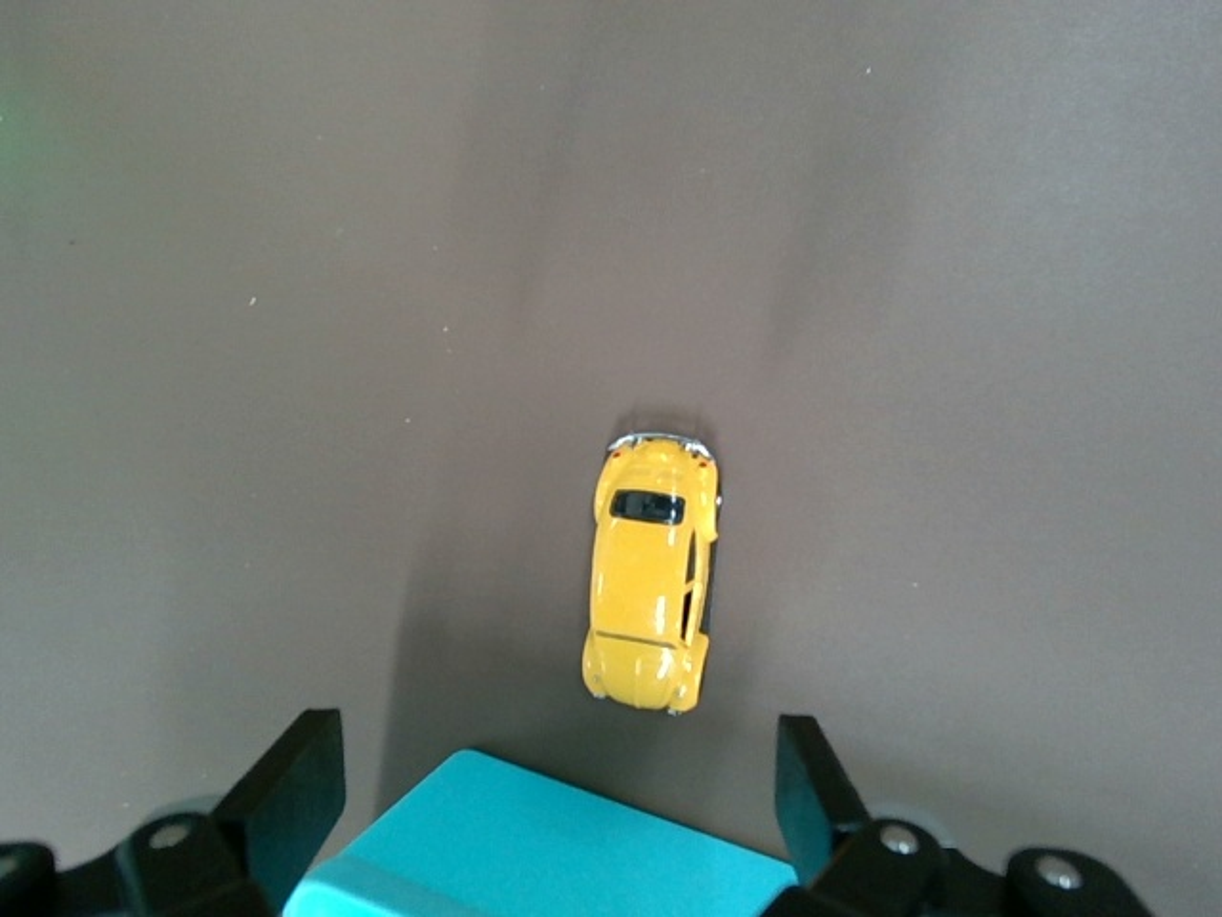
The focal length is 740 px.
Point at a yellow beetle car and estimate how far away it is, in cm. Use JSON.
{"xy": [659, 488], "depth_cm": 26.3}
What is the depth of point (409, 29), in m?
0.284
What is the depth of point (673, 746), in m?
0.307
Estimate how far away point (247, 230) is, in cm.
31.8
